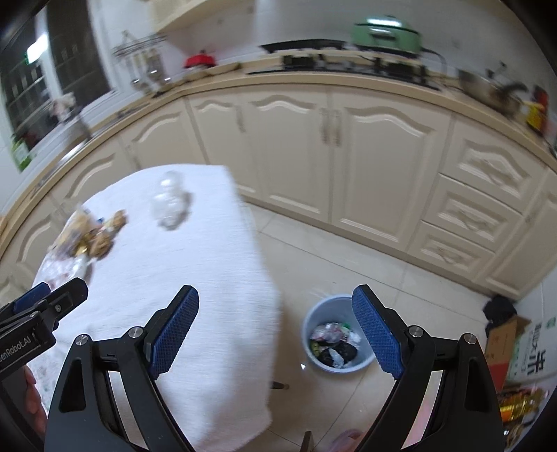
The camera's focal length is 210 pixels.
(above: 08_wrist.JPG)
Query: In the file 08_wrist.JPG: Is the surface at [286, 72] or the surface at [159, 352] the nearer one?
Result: the surface at [159, 352]
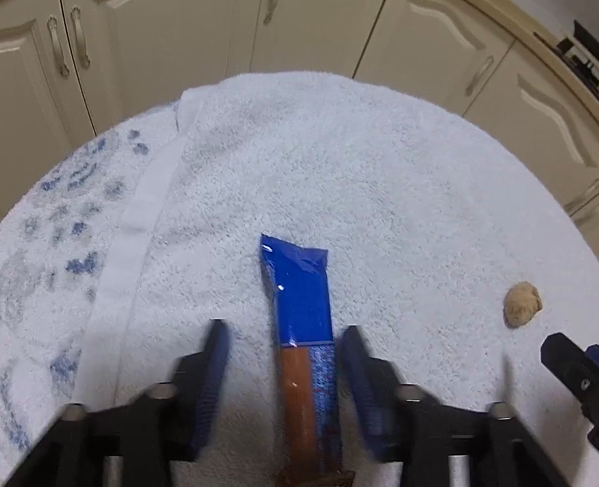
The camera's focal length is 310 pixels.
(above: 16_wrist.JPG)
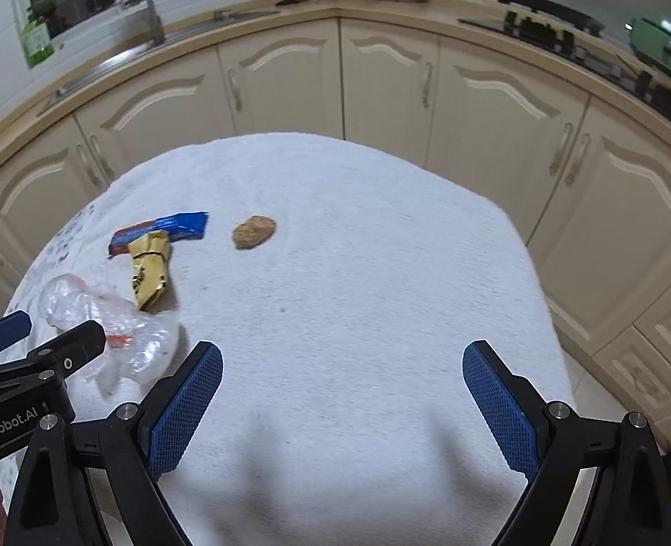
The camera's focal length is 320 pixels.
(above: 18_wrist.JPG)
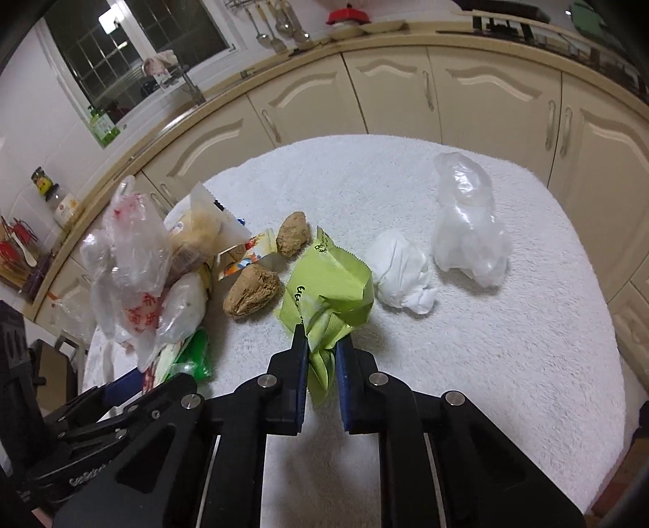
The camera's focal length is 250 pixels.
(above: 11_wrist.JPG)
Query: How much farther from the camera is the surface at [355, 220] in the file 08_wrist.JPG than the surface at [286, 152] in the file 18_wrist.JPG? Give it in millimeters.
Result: 585mm
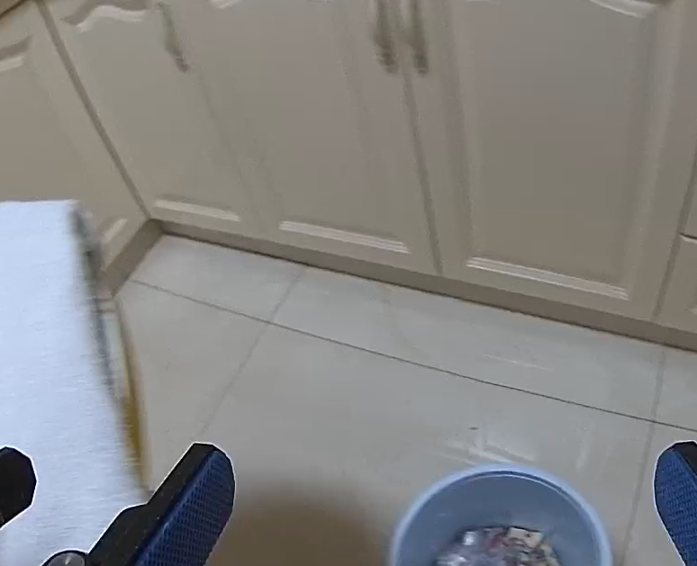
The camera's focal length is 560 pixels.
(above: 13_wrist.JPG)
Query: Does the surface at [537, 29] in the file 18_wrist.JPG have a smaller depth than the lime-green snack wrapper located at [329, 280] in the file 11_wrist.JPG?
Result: no
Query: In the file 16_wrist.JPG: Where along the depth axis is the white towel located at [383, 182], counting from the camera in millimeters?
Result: approx. 205mm
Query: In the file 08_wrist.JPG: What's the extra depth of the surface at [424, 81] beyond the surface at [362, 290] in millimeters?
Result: approx. 347mm
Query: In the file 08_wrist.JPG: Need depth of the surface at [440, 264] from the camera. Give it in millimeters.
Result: approx. 742mm
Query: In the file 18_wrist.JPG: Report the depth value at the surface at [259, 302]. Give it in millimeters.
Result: approx. 218mm
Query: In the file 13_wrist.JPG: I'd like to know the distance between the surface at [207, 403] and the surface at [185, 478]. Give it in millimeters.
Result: approx. 1006mm
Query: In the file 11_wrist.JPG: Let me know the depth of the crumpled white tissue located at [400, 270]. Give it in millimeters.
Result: approx. 120mm
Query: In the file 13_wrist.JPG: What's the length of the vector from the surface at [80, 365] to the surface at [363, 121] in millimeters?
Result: approx. 665mm
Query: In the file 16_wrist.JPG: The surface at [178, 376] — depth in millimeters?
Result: approx. 88mm
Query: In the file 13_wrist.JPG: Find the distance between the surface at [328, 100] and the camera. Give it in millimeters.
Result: approx. 809mm
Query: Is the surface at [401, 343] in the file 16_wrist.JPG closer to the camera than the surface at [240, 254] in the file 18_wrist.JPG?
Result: yes
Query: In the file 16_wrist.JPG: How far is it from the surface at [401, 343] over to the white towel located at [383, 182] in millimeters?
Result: approx. 104mm
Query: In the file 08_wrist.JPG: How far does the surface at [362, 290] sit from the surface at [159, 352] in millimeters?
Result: approx. 95mm
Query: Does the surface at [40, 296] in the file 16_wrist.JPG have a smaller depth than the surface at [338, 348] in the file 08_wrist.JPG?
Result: yes
